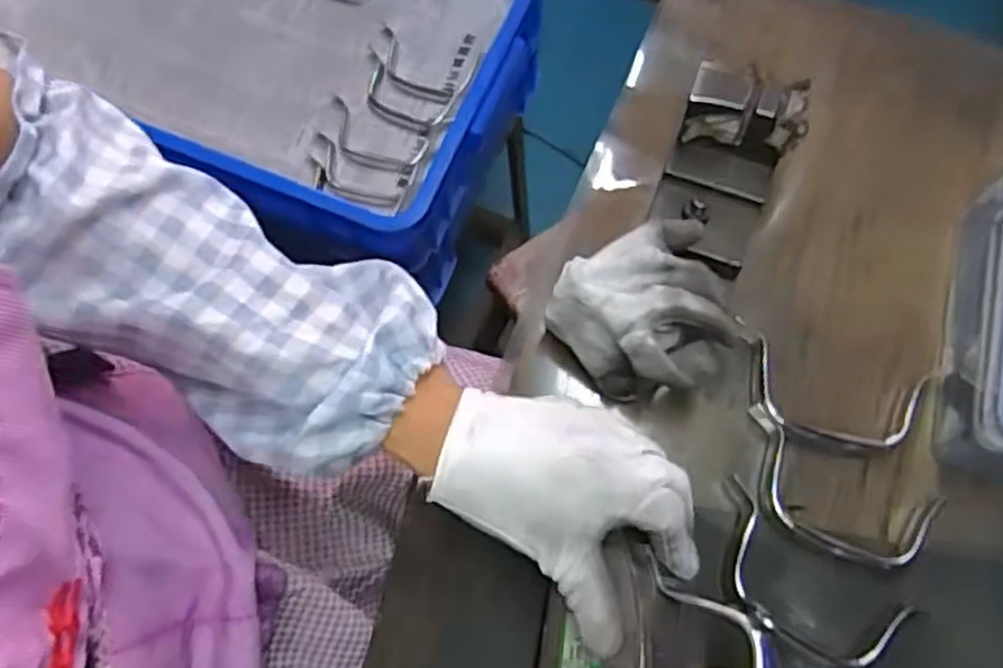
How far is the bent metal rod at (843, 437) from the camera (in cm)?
44.5
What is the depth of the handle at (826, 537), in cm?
43.0
